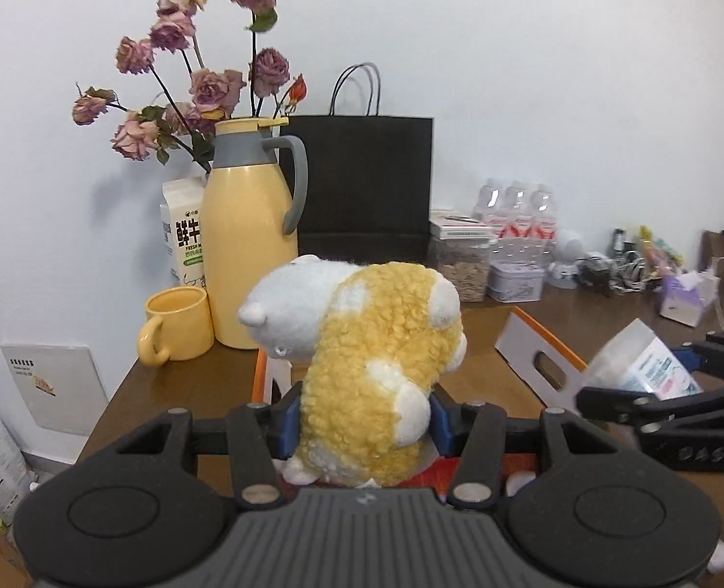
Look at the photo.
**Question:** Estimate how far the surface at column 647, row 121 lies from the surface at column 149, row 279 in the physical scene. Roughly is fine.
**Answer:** around 1.29 m

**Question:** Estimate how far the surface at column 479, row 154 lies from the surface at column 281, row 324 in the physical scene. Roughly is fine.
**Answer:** around 0.66 m

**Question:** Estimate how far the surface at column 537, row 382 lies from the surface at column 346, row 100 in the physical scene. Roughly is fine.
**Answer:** around 0.57 m

